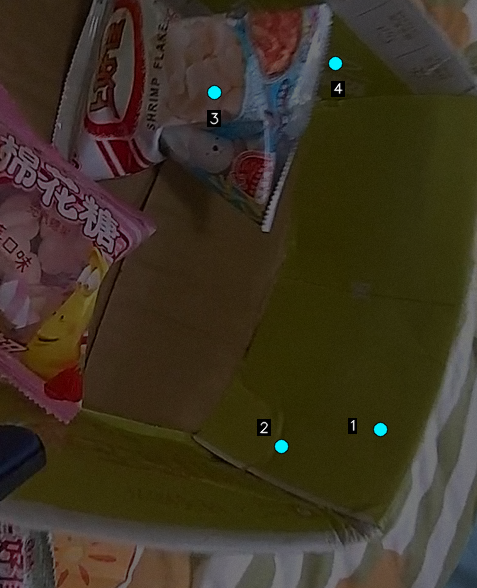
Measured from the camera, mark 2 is 11.1 inches away.
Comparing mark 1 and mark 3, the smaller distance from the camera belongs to mark 3.
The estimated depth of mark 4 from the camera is 11.0 inches.
